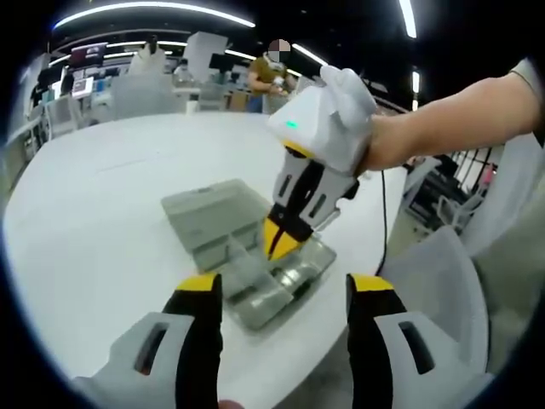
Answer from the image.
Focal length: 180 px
<question>Find the depth of the box at x=281, y=277. Answer in a sentence.</question>
<answer>From where the picture was taken, the box at x=281, y=277 is about 246 millimeters away.</answer>
<question>how far away is the surface at x=294, y=175 from the camera in this shot
Answer in a sentence.</question>
<answer>The scene depth at the surface at x=294, y=175 is 192 millimeters.</answer>
<question>What distance separates the surface at x=196, y=255 from the camera? Answer in a sentence.</question>
<answer>The surface at x=196, y=255 sits 189 millimeters from the camera.</answer>
<question>Pick the farther one: the surface at x=379, y=148 or the surface at x=183, y=202. Answer in a sentence.</question>
<answer>Comparing the surface at x=379, y=148 with the surface at x=183, y=202, the object at greater depth is the surface at x=183, y=202.</answer>
